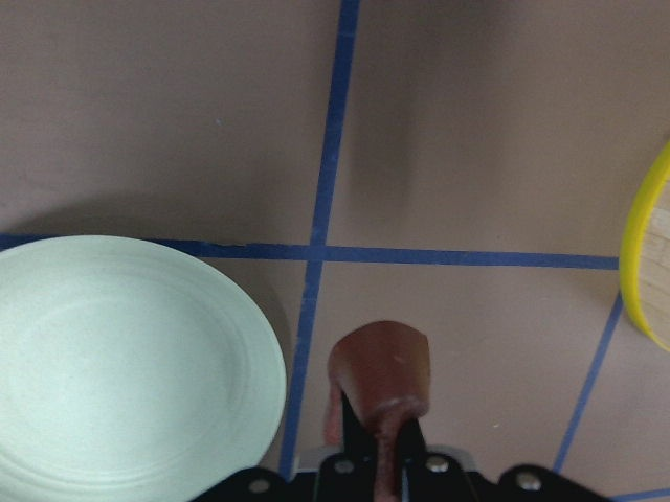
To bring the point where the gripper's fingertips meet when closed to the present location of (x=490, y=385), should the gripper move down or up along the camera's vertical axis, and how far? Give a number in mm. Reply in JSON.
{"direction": "down", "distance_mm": 42}

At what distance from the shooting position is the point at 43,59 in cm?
22.3

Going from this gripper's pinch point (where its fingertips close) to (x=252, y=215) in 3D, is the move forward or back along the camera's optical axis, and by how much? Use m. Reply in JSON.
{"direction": "forward", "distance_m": 0.114}

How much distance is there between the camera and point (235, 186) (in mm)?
266

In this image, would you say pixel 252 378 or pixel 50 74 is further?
pixel 252 378

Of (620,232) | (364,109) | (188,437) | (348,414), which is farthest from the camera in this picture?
(620,232)

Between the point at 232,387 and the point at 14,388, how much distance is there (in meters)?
0.121

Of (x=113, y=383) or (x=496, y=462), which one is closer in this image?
(x=113, y=383)

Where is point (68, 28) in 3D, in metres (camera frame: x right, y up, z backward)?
(-0.123, 0.103, -0.221)

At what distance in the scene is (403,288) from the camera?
1.037 ft

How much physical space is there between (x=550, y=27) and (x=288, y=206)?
0.594ft

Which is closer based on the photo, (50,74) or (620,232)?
(50,74)

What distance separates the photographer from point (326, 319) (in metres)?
0.311

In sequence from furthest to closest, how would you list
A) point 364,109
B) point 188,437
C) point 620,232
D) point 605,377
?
point 605,377 → point 620,232 → point 188,437 → point 364,109

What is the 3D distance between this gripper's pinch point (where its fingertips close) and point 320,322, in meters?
0.152

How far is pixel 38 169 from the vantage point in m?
0.239

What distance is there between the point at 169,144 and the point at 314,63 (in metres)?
0.086

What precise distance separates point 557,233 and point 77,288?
299mm

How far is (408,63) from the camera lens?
0.868 feet

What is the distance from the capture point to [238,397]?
30.9 centimetres

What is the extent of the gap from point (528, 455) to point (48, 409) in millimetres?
358

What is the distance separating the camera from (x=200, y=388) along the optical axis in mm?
302

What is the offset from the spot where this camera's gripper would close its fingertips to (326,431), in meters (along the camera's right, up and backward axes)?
(-0.017, -0.005, -0.009)

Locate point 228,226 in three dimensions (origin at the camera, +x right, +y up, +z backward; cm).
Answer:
(-6.1, 1.5, -27.3)

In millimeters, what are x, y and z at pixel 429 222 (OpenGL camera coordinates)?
(57, 19, -303)

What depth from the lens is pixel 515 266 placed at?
331mm

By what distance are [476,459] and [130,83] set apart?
1.187 ft
